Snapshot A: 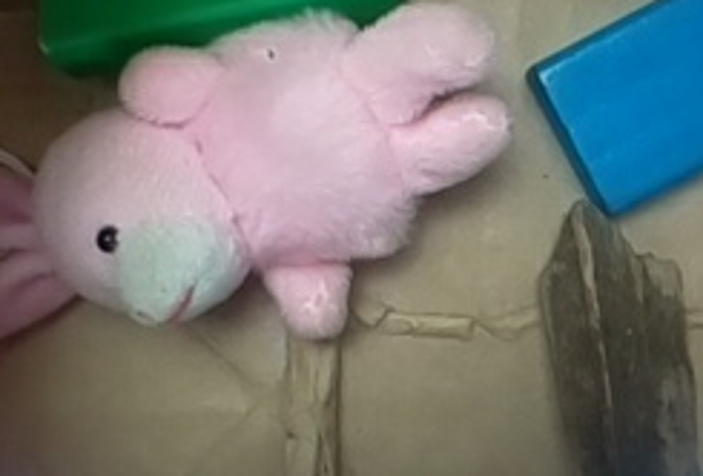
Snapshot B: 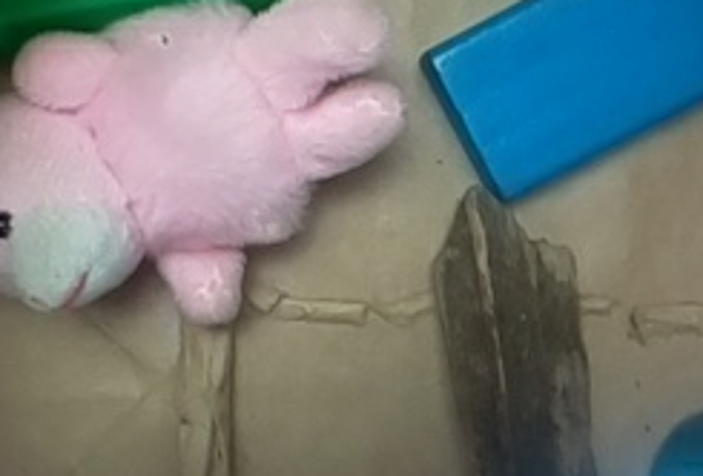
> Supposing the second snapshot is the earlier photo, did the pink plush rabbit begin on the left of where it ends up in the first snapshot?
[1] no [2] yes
2
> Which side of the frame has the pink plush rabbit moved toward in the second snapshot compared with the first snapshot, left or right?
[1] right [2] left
2
